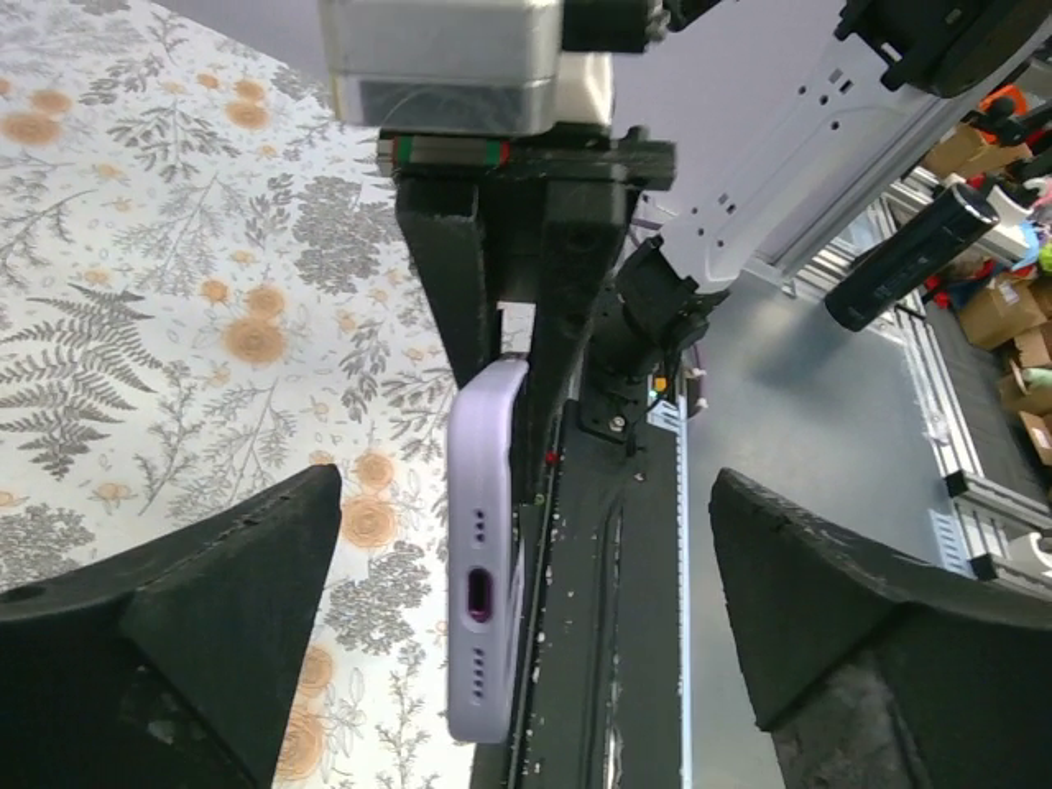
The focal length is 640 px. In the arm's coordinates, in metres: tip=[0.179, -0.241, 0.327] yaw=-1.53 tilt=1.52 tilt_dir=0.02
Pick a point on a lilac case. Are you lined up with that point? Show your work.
Lilac case: at (484, 574)
Where the gripper would land if lowered vertically: (325, 726)
Error right in the image ≈ -0.010 m (measured parallel to the ground, though from here the point appears right of the landing spot)
Error up in the image ≈ -0.027 m (measured parallel to the ground, though from here the point appears above the landing spot)
Image right, in the arm's axes = (cos(yaw), sin(yaw)) = (cos(-1.53), sin(-1.53)) = (0.041, -0.999)
Image up, in the arm's axes = (-sin(yaw), cos(yaw)) = (0.999, 0.041)
Move = error right × image right + error up × image up = -0.010 × (0.041, -0.999) + (-0.027) × (0.999, 0.041) = (-0.027, 0.009) m
Target = tip + move = (0.179, -0.241) + (-0.027, 0.009) = (0.152, -0.232) m
Distance to move = √((-0.027)² + 0.009²) = 0.028 m
Lined up (within 0.02 m)? 0.028 ≥ 0.02, so no
